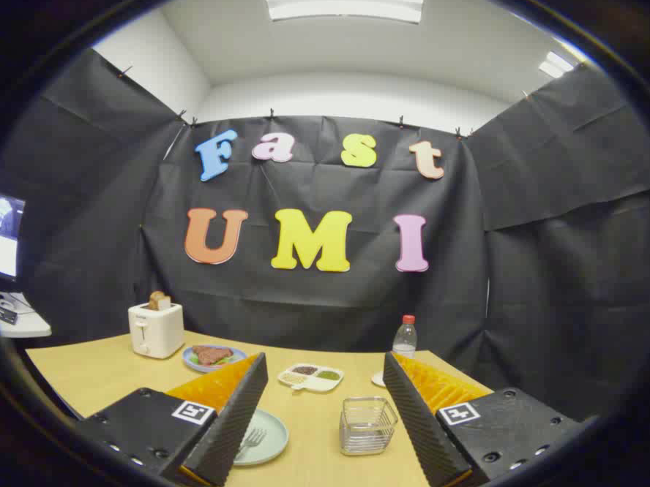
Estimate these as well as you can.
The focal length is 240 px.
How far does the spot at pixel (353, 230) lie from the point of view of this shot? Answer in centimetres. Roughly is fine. It's 106 cm away.
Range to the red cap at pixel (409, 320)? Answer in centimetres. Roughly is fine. About 53 cm from the camera.
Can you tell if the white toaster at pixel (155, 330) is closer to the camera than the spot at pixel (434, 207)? Yes.
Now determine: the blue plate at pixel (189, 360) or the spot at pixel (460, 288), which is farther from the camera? The spot at pixel (460, 288) sits farther back.
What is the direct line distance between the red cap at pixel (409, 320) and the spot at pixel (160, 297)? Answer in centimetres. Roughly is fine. It comes to 72 cm.
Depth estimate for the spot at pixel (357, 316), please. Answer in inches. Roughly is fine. Approximately 37 in.
